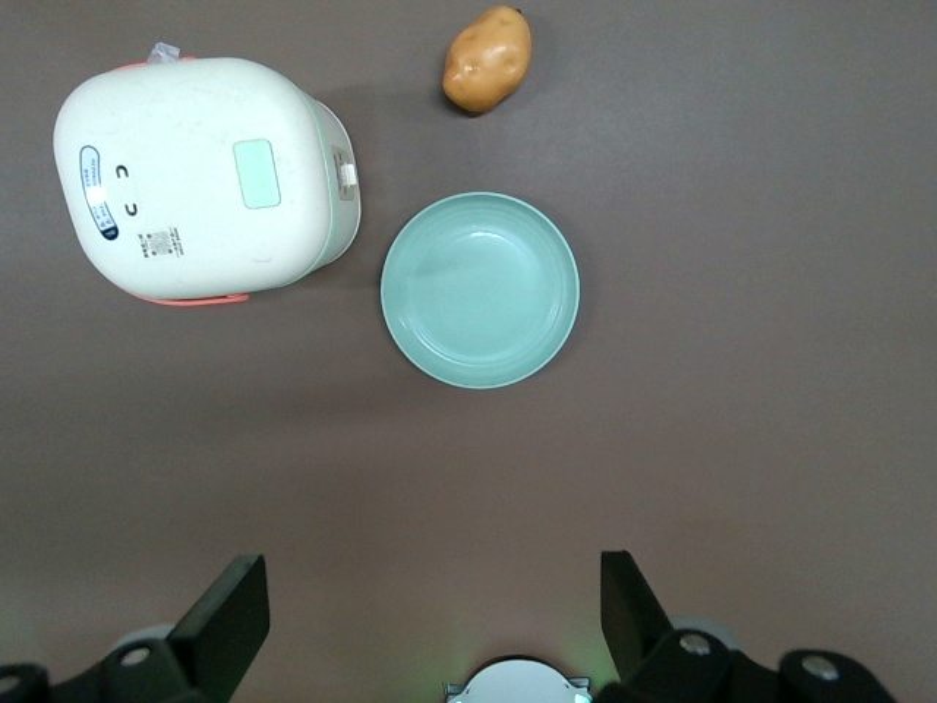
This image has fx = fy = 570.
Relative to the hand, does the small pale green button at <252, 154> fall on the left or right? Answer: Left, no doubt.
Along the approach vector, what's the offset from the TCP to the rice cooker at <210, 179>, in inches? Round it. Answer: 10in from the fingertips.
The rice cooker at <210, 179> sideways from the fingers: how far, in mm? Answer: About 173mm to the left.
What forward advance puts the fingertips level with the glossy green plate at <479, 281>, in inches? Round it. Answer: It's 17in.
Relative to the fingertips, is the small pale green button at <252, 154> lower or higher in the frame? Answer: In the frame, the small pale green button at <252, 154> appears higher than the fingertips.
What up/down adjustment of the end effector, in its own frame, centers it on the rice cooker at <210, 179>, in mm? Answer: Move 141mm up.
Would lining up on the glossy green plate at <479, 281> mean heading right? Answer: Yep.
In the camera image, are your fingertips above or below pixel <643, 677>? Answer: The fingertips appear above pixel <643, 677> in the camera image.
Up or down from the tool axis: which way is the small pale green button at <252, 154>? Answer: It's up in the gripper's frame.
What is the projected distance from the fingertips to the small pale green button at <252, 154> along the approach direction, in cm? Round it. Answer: 25cm.
